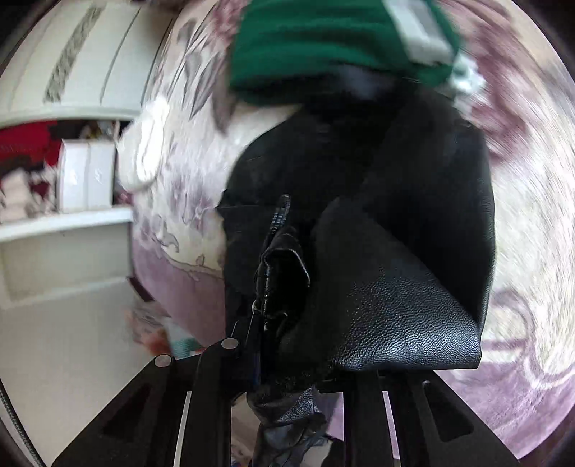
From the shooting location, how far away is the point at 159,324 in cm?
170.5

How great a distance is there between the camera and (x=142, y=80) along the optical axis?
86.9 centimetres

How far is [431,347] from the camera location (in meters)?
0.057

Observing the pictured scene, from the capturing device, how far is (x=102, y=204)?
3.389 ft

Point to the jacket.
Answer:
(395,287)

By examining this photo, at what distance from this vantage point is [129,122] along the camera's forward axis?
3.222 ft

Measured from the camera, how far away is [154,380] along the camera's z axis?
59 millimetres

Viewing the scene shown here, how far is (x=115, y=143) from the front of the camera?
0.970 m

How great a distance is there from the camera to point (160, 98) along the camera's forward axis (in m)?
0.479

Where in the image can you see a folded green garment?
[323, 47]
